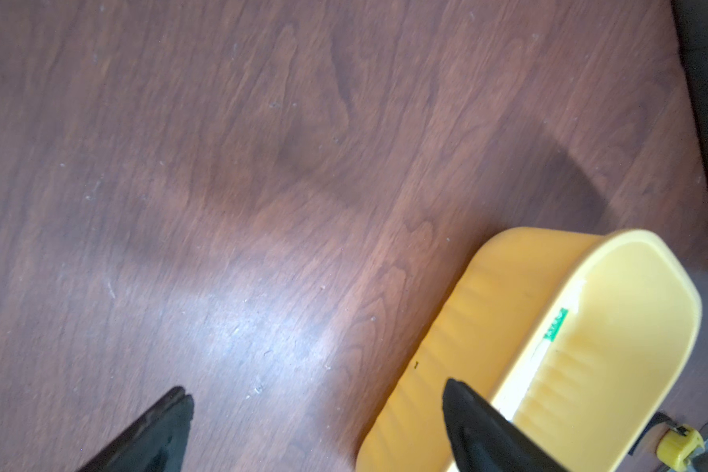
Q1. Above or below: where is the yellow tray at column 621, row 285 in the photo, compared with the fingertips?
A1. The yellow tray at column 621, row 285 appears above the fingertips in the photo.

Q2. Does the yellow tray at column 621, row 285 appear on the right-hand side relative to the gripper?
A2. yes

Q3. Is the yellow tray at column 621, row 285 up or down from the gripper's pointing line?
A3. Move down.

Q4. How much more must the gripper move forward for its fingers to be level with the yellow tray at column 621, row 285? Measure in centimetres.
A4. Roughly 9.3 cm ahead of the tips.

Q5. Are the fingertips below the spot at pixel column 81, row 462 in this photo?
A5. No.

